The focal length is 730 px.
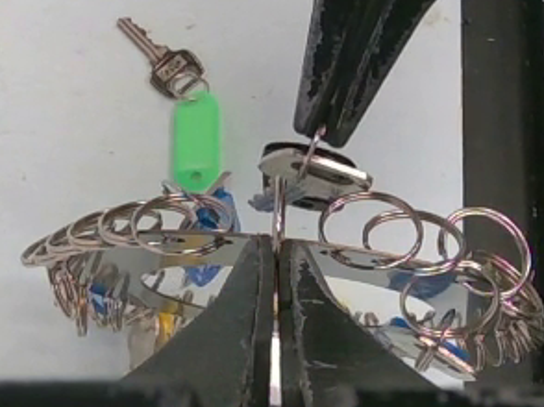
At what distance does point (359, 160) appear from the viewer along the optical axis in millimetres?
333

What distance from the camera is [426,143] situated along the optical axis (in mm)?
336

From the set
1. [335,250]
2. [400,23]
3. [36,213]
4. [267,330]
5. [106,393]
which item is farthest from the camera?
[36,213]

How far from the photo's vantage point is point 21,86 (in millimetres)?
344

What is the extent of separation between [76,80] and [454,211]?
0.187 m

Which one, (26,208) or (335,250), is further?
(26,208)

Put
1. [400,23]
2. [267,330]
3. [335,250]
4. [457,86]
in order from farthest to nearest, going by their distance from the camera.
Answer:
[457,86] > [335,250] > [400,23] > [267,330]

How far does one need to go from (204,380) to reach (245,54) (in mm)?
285

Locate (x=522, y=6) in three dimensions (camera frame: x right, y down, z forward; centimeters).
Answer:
(12.9, -10.1, 36.4)

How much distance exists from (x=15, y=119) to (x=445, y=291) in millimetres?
236

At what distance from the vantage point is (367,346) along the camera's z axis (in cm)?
9.2

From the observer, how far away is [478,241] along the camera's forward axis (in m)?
0.322

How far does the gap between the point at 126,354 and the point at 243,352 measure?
0.741 ft

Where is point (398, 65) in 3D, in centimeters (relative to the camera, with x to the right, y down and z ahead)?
(6.2, -6.7, 34.9)

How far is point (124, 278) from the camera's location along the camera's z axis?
0.618 feet

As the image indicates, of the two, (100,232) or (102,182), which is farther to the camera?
(102,182)

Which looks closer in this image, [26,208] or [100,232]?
[100,232]

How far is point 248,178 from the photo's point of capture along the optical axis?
1.081 feet

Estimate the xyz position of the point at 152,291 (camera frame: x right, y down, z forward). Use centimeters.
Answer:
(-3.1, 2.3, 19.0)

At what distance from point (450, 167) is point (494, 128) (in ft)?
0.101

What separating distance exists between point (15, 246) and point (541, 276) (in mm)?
231

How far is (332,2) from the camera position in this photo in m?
0.128

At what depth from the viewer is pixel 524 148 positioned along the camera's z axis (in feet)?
1.104
